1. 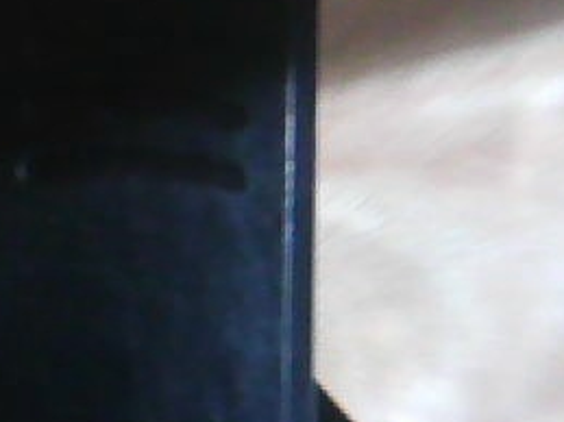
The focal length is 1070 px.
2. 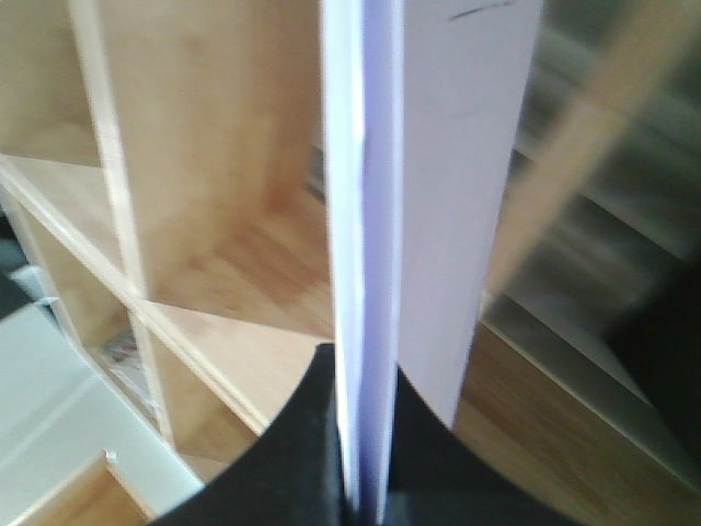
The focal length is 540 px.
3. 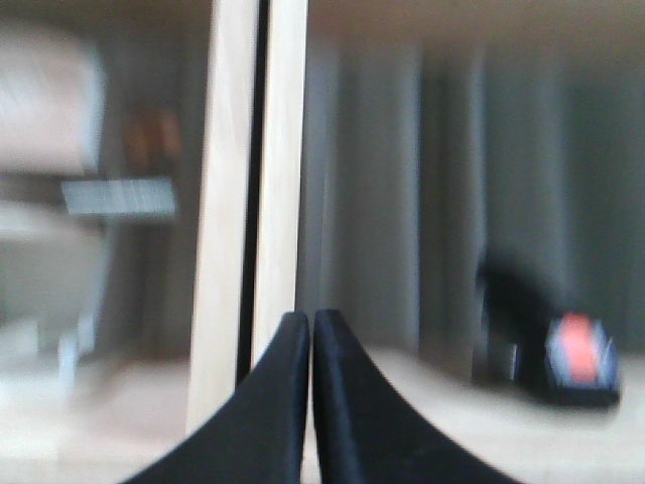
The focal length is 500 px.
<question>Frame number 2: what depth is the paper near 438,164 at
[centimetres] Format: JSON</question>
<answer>{"value_cm": 14.0}</answer>
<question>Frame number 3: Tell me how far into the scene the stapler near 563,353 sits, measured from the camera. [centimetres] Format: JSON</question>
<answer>{"value_cm": 28.3}</answer>
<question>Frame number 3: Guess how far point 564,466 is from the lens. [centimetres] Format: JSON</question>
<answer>{"value_cm": 28.4}</answer>
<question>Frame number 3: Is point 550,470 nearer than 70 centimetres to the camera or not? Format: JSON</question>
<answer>{"value": true}</answer>
